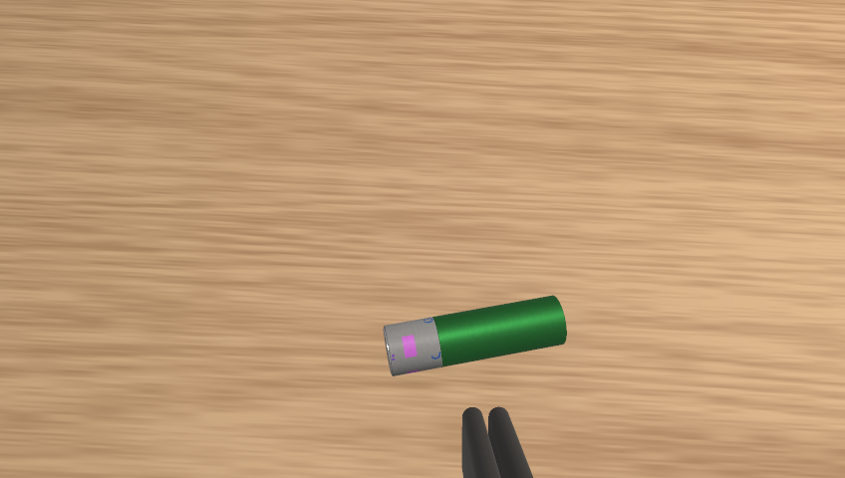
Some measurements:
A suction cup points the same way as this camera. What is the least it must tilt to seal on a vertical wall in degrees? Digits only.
63
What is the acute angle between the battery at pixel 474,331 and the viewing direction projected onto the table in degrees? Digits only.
76
